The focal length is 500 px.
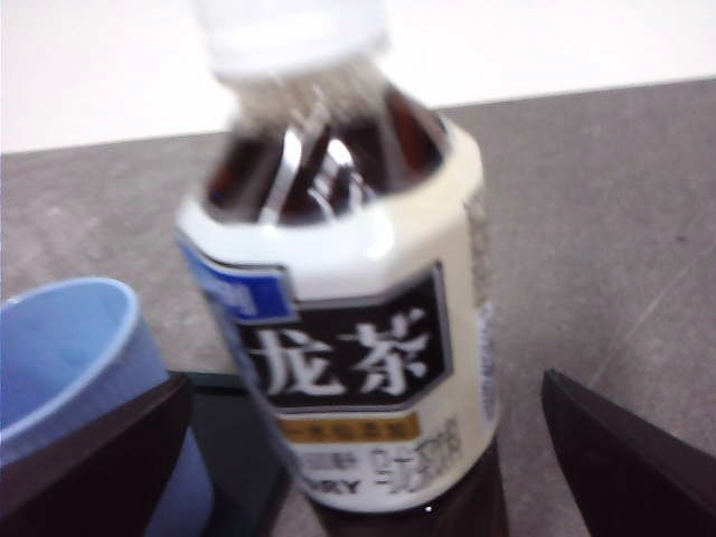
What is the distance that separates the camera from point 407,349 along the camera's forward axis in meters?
0.100

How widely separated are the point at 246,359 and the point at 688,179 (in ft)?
1.246

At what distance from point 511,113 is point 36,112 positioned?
63.9 centimetres

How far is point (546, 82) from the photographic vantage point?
0.551 m

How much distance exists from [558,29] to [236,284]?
21.14 inches

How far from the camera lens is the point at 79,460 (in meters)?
0.082

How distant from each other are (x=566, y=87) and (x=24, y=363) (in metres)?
0.548

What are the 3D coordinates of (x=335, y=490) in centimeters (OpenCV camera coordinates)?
(-0.8, 5.8, 13.0)

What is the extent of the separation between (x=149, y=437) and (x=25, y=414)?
142mm

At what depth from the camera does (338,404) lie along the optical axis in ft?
0.357

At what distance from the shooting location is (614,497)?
3.63 inches

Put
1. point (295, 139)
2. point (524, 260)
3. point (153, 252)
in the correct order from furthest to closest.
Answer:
point (153, 252) > point (524, 260) > point (295, 139)

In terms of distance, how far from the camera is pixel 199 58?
0.616 meters

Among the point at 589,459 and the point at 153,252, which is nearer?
the point at 589,459

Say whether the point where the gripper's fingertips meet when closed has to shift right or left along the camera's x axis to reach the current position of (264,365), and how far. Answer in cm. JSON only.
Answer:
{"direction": "left", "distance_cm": 2.3}

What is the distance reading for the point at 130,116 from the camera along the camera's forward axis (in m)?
0.680

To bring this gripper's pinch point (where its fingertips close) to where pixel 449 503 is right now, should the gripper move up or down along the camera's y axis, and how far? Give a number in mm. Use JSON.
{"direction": "down", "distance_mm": 34}

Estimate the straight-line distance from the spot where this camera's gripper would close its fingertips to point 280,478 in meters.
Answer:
0.133

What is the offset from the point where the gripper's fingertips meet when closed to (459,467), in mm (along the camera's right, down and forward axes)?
(22, 21, 4)

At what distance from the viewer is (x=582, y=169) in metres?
0.413

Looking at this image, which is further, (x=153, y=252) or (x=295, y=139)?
(x=153, y=252)

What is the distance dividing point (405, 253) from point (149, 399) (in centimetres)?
6.2

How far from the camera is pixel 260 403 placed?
0.121 m

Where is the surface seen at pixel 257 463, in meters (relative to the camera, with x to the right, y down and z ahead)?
(-0.052, 0.094, 0.240)

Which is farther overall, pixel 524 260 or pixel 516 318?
pixel 524 260

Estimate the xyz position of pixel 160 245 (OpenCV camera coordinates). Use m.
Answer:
(-0.181, -0.019, 0.443)

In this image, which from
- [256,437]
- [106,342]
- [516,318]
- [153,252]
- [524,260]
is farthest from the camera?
[153,252]
